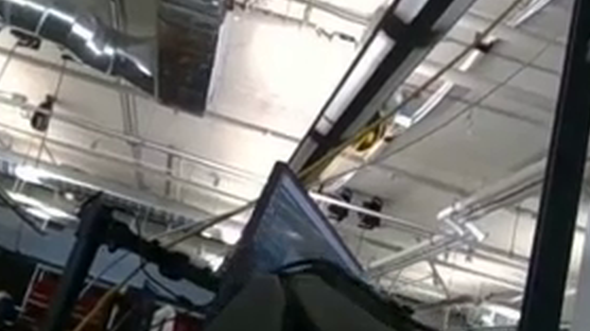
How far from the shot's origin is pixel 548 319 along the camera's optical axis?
0.78m

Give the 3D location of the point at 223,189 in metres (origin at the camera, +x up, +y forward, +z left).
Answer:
(-0.194, 5.374, 0.572)

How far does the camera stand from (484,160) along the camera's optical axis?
3900 millimetres

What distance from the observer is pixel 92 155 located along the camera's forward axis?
5.20m

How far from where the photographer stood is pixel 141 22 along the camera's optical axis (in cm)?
363.1

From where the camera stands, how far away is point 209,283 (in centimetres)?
138.0

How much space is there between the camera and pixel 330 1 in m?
3.06

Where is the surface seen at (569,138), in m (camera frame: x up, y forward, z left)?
(0.030, 0.847, -0.321)

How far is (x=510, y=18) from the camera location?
2.73 meters

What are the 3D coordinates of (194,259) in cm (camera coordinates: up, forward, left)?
(-19.2, 138.0, 20.8)

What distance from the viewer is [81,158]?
17.012 ft

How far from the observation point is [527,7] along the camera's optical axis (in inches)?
104.40

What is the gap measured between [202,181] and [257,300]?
209.19 inches
